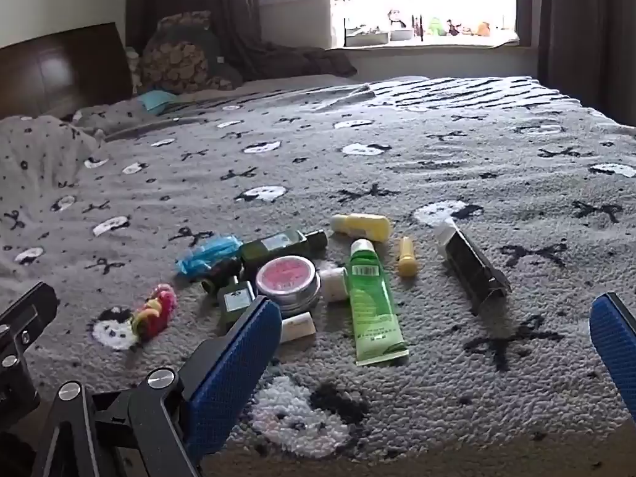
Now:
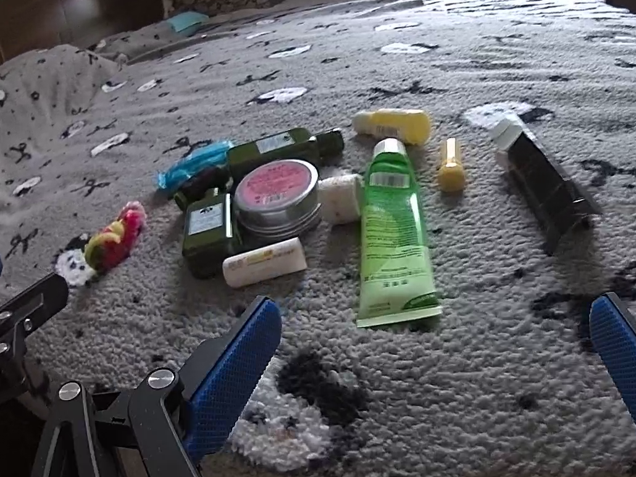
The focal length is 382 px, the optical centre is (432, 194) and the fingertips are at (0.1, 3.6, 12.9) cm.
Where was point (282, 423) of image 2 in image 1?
[316, 427]
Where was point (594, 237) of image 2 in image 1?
[506, 301]
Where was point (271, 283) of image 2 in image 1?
[292, 343]
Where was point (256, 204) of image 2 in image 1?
[274, 290]
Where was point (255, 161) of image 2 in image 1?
[265, 257]
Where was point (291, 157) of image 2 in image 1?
[291, 253]
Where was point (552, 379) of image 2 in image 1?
[479, 387]
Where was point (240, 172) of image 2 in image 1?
[254, 265]
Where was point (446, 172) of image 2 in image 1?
[403, 263]
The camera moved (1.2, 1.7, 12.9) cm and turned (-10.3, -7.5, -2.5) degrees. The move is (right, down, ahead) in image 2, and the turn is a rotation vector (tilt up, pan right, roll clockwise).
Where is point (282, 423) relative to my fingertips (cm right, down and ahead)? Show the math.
Same point in image 1: (316, 427)
Lens distortion: too large to triangulate
Estimated depth ≈ 15.0 cm
Right of the camera ≈ -7.3 cm
Down from the camera ≈ 11.1 cm
From the fingertips = (right, down, depth) − fingertips = (-7.3, 11.1, 15.0) − (0.1, 3.6, 12.9) = (-7.4, 7.5, 2.1) cm
Is that point where the fingertips would close? no
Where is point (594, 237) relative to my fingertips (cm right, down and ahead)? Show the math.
Same point in image 1: (506, 301)
Lens distortion: too large to triangulate
Estimated depth ≈ 23.3 cm
Right of the camera ≈ 10.7 cm
Down from the camera ≈ 2.8 cm
From the fingertips = (right, down, depth) − fingertips = (10.7, 2.8, 23.3) − (0.1, 3.6, 12.9) = (10.6, -0.8, 10.4) cm
Is that point where the fingertips would close? no
